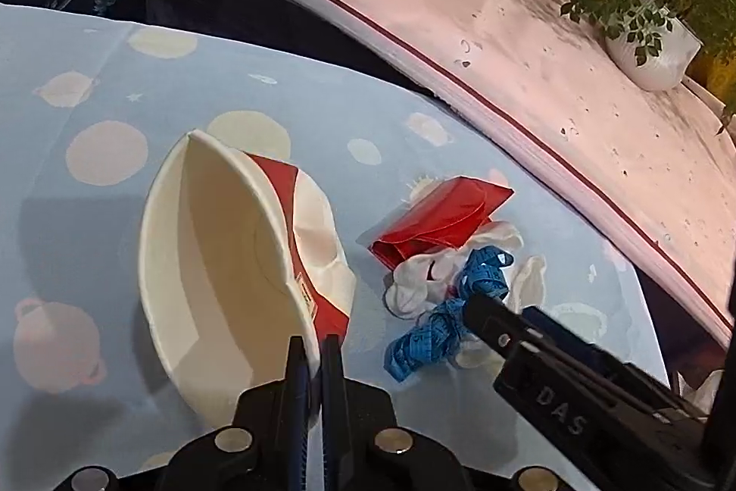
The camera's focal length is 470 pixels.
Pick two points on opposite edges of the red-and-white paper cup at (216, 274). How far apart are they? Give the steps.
True size ≈ 6.7 cm
Endpoints: (141, 301), (336, 233)
Size in the image = √((336 - 141)² + (301 - 233)²) = 207 px
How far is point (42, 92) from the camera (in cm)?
24.6
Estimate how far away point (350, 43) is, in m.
0.369
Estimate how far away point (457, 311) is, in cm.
22.3
